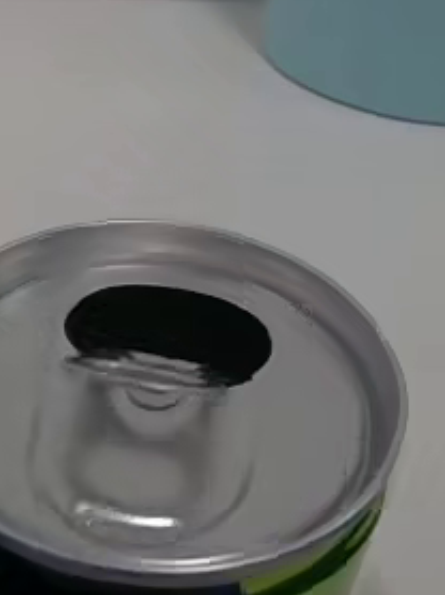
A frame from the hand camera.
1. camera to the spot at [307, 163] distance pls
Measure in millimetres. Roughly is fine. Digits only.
348
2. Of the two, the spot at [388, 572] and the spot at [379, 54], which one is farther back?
spot at [379, 54]
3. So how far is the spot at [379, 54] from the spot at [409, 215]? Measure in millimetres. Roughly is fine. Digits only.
103
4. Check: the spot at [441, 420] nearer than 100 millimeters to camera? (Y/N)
N
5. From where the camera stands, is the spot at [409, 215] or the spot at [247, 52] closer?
spot at [409, 215]
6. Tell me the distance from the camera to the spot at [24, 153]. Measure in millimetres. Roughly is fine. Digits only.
329
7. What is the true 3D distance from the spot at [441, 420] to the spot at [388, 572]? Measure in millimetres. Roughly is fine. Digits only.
54
